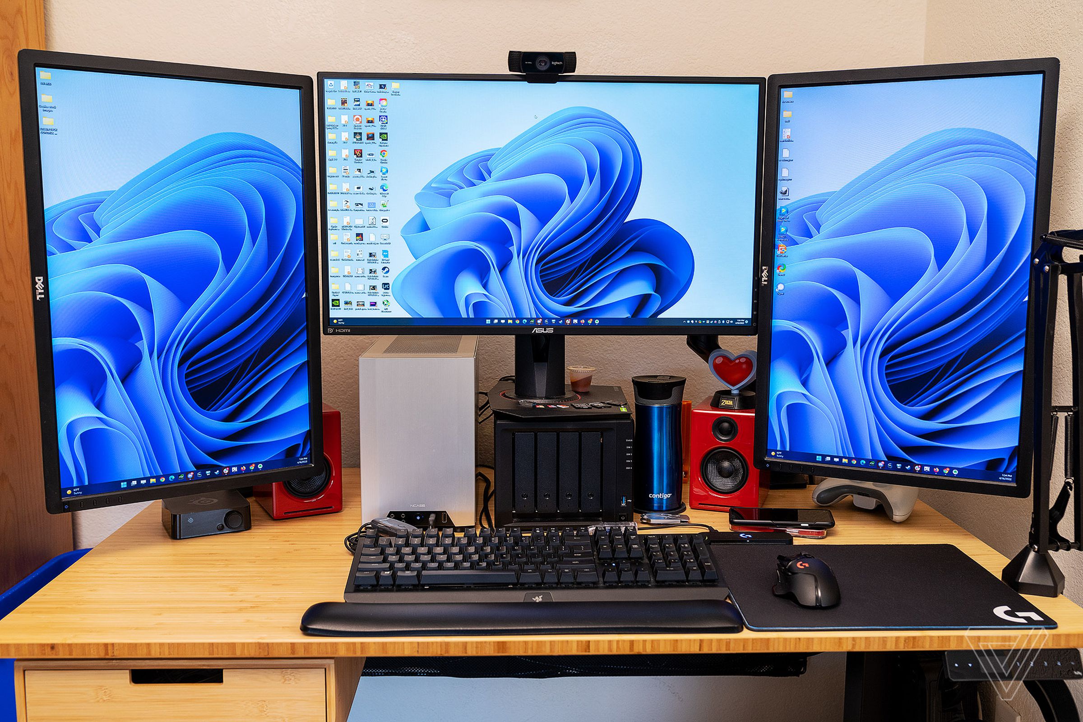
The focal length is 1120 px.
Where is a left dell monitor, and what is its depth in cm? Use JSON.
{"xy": [171, 277], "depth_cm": 140.6}
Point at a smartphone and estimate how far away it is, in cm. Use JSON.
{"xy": [781, 517], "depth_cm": 151.3}
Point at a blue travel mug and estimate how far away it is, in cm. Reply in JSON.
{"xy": [659, 443], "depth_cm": 153.5}
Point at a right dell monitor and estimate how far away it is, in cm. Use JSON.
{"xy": [903, 273], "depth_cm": 145.0}
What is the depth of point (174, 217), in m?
1.408
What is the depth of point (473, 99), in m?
1.494
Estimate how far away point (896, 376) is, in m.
1.464
